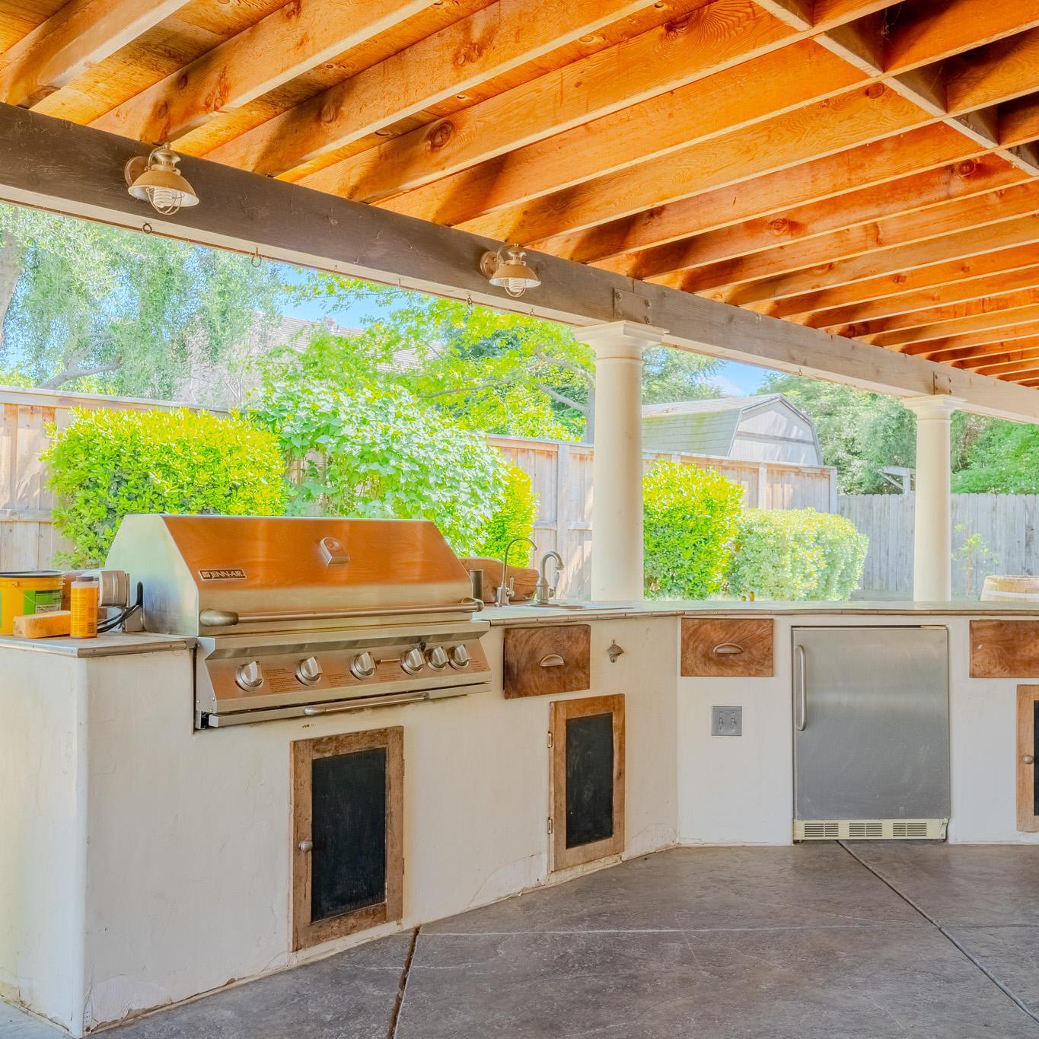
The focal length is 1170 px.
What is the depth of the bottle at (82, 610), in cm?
303.4
